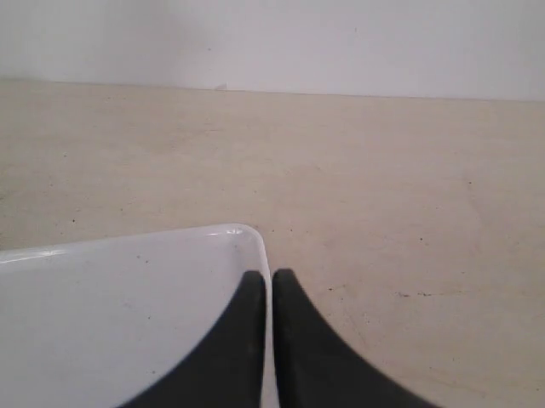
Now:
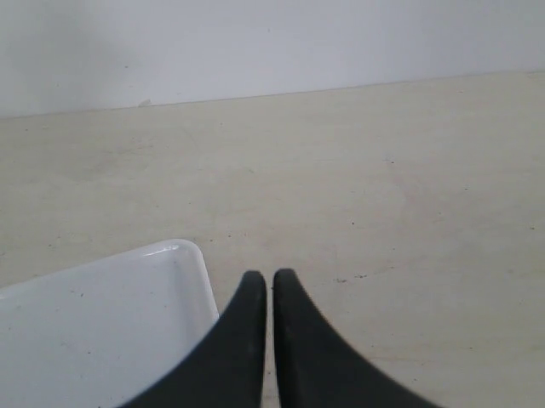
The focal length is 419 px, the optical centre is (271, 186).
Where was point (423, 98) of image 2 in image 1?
[509, 120]
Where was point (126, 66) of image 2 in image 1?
[210, 49]
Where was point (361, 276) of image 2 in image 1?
[425, 294]
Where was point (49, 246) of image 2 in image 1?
[121, 210]
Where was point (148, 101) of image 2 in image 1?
[224, 86]
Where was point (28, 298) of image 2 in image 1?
[97, 256]
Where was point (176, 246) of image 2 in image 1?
[240, 231]
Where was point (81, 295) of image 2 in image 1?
[145, 261]
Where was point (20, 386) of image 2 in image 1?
[82, 337]
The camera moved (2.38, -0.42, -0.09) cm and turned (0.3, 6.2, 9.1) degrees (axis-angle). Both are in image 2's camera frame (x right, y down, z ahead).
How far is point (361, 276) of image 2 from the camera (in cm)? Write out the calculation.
Same point in image 1: (425, 294)
Lens distortion: small
Without the rotation = (425, 294) rotated by (-0.3, -6.2, -9.1) degrees = (390, 271)
Disparity in x = 390 - 361 = 29 px
Pixels from centre = 390 - 271 = 119 px
Depth = (focal length * move right - pixels from centre * move ahead) / disparity = (419 * 2.38 - 119 * (-0.09)) / 29 = (997.22 - (-10.71)) / 29 = 1007.93 / 29 = 34.8 cm
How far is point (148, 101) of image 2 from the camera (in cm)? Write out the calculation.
Same point in image 1: (224, 86)
Lens distortion: small
Without the rotation = (224, 86) rotated by (-0.3, -6.2, -9.1) degrees = (162, 99)
Disparity in x = 162 - 148 = 14 px
Pixels from centre = 162 - 271 = -109 px
Depth = (focal length * move right - pixels from centre * move ahead) / disparity = (419 * 2.38 - (-109) * (-0.09)) / 14 = (997.22 - 9.81) / 14 = 987.41 / 14 = 70.5 cm
